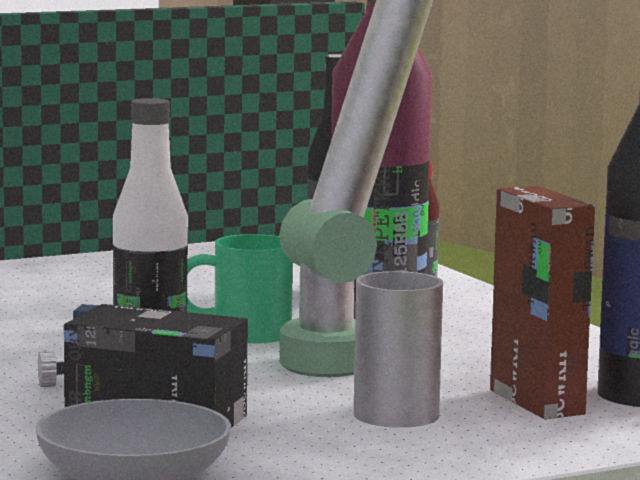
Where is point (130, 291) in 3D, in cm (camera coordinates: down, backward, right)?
(4.1, -169.4, -15.1)

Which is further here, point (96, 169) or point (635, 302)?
point (96, 169)

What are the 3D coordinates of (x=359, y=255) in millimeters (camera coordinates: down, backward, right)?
(13, -1748, 33)

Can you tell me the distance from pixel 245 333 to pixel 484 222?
4.411 m

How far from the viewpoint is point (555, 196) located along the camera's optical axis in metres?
1.661

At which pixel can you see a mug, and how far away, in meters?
[398,349], 1.609 meters

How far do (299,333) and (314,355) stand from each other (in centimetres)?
2.3

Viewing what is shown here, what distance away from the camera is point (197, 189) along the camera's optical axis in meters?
2.256

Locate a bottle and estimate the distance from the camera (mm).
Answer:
(150, 219), 1680 mm

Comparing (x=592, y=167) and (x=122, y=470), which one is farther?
(x=592, y=167)

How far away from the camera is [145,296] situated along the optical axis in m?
1.692

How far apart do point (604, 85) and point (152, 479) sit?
429.8 cm

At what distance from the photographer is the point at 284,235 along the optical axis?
5.827 feet

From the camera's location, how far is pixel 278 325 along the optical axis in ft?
6.123

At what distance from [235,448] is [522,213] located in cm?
29.6

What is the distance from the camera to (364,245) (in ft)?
5.737

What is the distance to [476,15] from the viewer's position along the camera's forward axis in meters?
5.925

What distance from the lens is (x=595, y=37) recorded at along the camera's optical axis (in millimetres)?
5608

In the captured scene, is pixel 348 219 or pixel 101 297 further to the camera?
pixel 101 297
